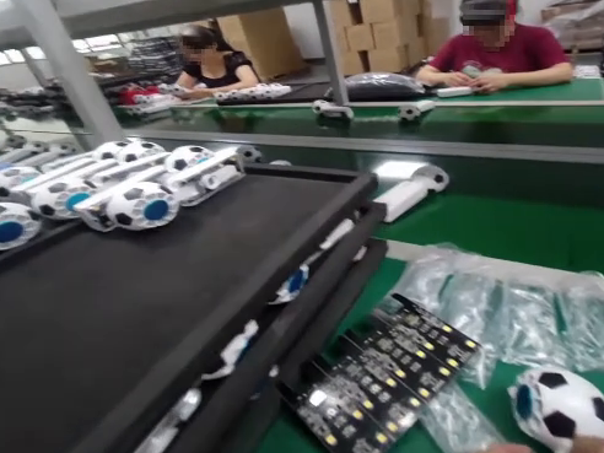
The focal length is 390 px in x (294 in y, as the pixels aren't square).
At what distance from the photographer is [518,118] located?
1.37m

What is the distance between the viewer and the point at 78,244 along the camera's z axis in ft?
1.43

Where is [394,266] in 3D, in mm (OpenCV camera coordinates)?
(120, 66, 517)

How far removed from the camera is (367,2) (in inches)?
153.14

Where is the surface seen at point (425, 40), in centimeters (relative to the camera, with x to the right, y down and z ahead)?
(172.6, -342.8, 471.5)

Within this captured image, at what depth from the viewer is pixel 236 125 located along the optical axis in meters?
2.32

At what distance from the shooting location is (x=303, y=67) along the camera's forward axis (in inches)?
214.55

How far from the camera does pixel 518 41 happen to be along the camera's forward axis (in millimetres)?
1184

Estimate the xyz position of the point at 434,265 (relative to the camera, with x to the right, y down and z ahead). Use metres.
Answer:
(0.159, 0.060, 0.473)

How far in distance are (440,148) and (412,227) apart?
59.1cm

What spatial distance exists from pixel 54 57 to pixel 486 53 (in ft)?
4.54

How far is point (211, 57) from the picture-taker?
1.92 meters

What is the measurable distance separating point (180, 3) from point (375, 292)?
175.6 cm

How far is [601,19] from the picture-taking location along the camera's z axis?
15.128ft

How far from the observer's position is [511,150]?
105.8 cm
